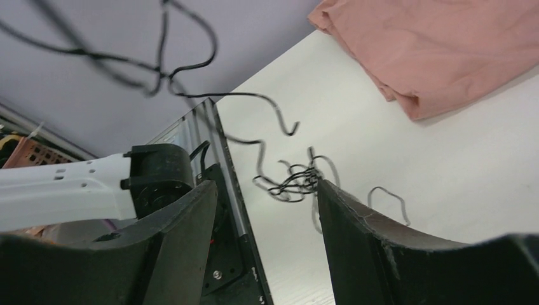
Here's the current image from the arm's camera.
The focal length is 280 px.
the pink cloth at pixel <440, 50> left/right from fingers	Right by 0.216m
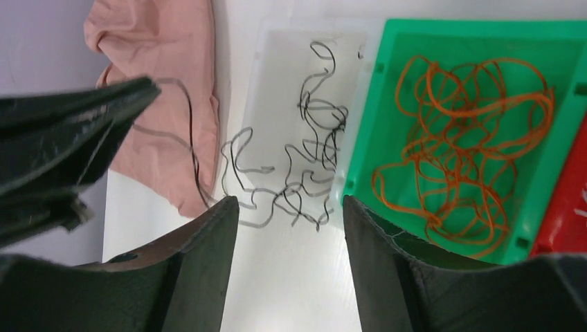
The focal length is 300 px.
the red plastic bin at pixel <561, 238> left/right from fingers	Right by 0.151m
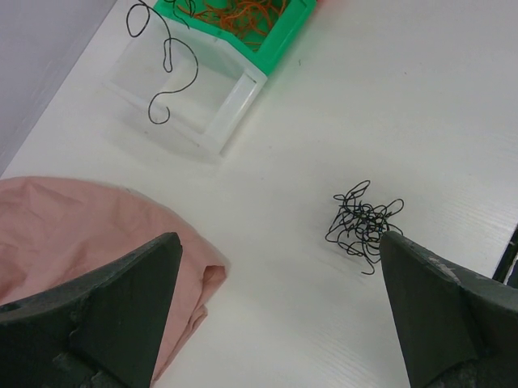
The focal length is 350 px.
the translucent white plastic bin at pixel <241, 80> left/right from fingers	Left by 0.048m
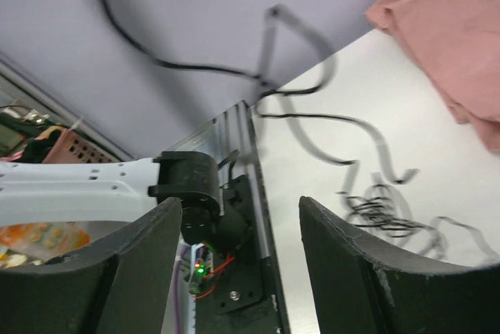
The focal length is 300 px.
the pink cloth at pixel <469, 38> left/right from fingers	Right by 0.270m
